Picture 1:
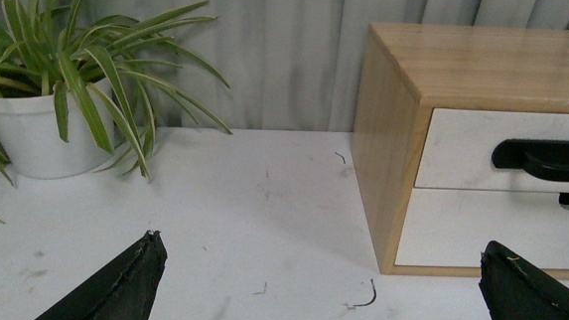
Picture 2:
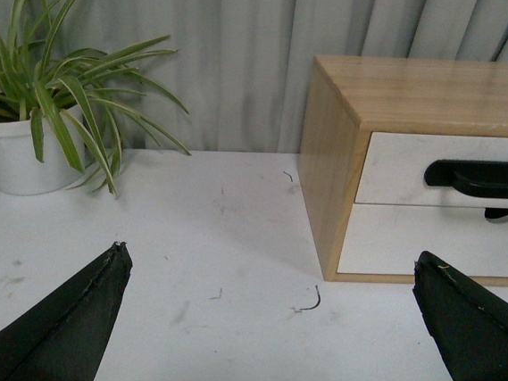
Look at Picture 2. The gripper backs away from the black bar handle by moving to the left.
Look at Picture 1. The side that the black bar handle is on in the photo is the right.
